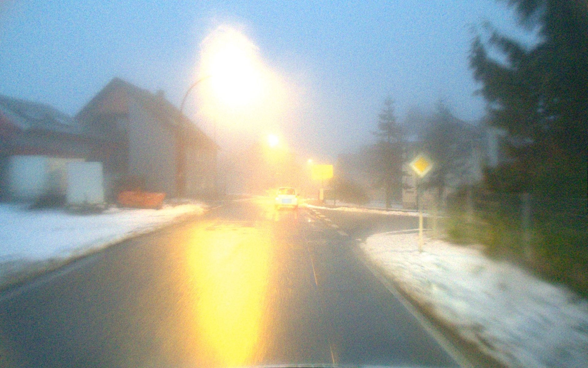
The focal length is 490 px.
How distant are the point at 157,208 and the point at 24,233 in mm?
10918

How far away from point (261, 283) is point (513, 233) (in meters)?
4.31

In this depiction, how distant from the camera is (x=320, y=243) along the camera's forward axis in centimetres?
6783

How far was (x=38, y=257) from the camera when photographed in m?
10.2

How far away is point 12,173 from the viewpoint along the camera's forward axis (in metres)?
24.8

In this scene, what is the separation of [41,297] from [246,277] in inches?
121

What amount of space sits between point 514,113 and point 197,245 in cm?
1059

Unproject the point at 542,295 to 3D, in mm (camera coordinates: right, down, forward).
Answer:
(3208, 1427, 6501)

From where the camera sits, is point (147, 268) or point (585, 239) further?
point (147, 268)

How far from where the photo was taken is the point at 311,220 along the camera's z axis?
6826cm

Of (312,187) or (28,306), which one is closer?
(28,306)

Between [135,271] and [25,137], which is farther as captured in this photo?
[25,137]

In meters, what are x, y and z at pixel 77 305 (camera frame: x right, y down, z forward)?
(-2.79, 1.49, 6.23)

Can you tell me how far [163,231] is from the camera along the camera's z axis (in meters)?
16.0

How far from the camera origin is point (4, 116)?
30497mm

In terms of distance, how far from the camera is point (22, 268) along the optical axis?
28.7ft

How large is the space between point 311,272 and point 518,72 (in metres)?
8.17

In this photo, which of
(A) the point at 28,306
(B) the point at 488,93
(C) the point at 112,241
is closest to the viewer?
(A) the point at 28,306

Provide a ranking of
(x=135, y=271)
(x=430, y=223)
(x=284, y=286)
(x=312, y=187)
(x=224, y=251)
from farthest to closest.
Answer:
(x=312, y=187)
(x=430, y=223)
(x=224, y=251)
(x=135, y=271)
(x=284, y=286)

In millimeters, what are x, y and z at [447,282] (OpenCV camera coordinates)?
(2348, 1521, 7793)

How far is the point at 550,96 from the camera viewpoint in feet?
39.4

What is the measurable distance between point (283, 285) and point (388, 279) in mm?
2000

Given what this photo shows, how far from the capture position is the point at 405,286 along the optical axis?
7.69 meters
